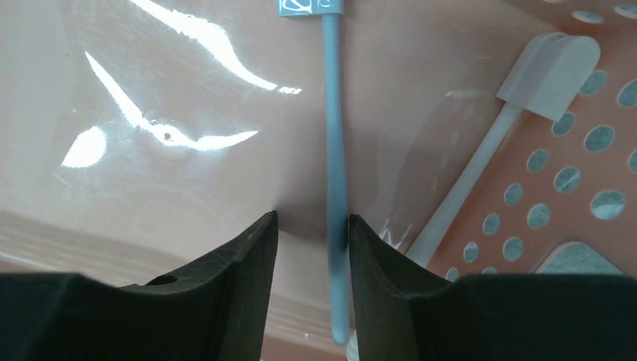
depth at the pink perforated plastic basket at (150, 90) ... 12.8 centimeters
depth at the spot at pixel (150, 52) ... 12.2 centimeters
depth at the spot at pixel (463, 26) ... 11.7 centimeters
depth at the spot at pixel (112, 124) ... 13.4 centimeters
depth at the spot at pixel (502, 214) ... 12.5 centimeters
